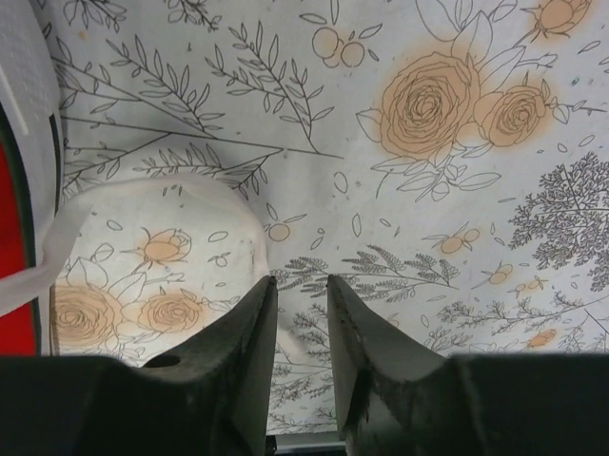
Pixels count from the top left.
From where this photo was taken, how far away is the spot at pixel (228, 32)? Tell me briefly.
Somewhere near 126 millimeters.
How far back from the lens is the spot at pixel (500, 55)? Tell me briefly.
Somewhere near 151 millimeters.
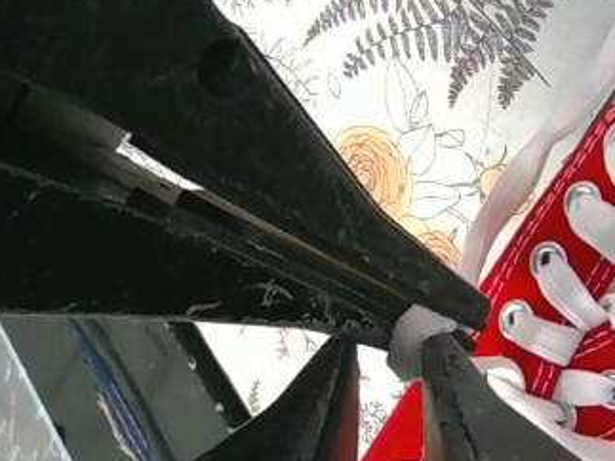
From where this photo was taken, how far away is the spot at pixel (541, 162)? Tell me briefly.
Somewhere near 234 millimeters.
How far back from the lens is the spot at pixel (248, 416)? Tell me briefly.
Somewhere near 349 millimeters.
